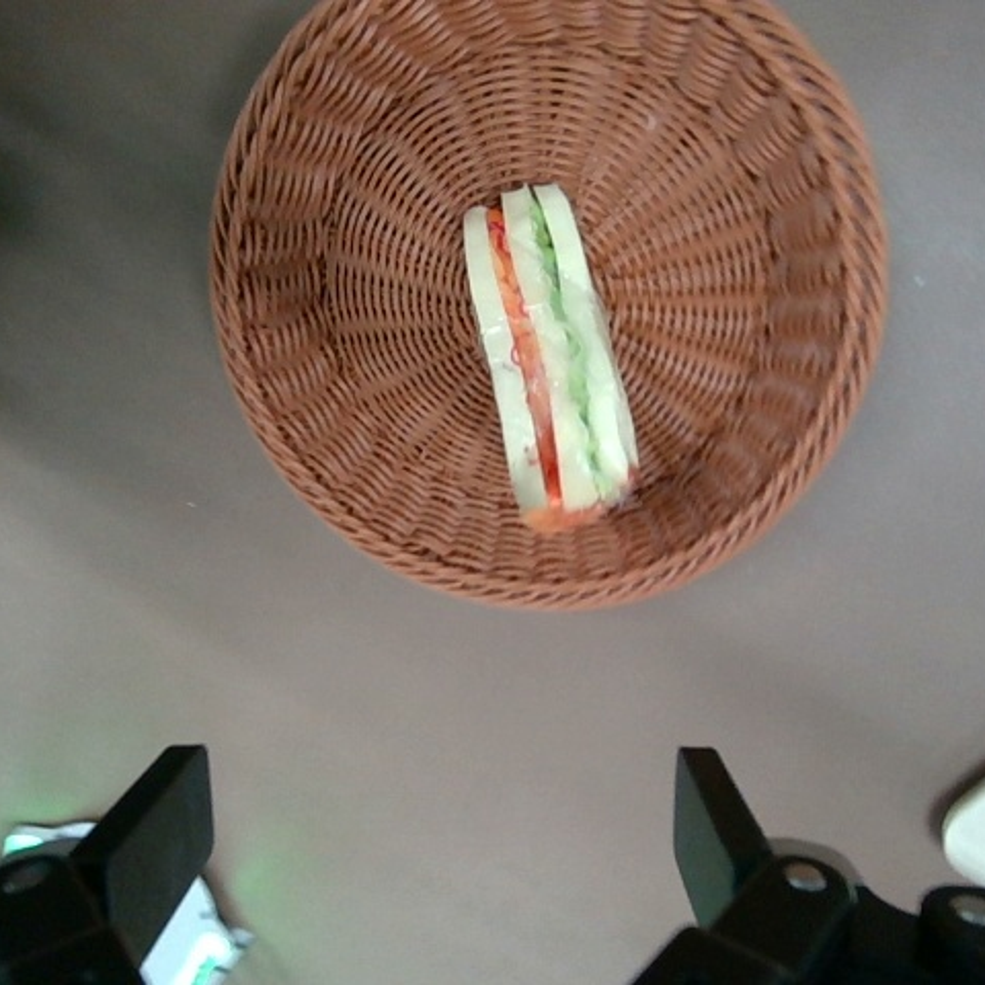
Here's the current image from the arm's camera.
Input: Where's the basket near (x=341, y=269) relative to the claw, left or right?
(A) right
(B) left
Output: B
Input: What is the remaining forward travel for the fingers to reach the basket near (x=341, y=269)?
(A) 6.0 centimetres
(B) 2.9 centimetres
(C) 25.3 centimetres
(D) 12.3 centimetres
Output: C
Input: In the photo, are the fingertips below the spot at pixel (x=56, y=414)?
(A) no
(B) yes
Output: B
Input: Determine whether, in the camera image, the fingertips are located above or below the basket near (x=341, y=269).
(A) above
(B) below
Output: B
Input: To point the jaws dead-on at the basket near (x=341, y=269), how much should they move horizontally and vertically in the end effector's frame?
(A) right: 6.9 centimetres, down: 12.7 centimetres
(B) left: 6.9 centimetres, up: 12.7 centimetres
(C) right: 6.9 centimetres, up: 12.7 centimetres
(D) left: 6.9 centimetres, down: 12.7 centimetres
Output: B
